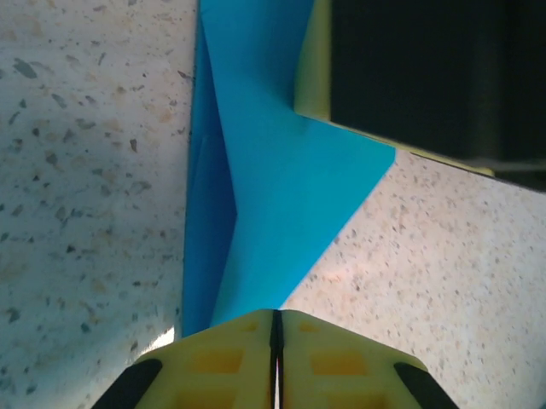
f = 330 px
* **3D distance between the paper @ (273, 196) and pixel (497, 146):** 7.1 cm
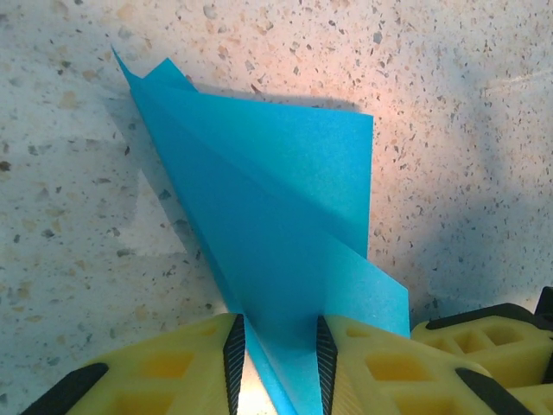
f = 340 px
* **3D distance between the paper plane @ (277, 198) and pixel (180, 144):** 2.8 cm
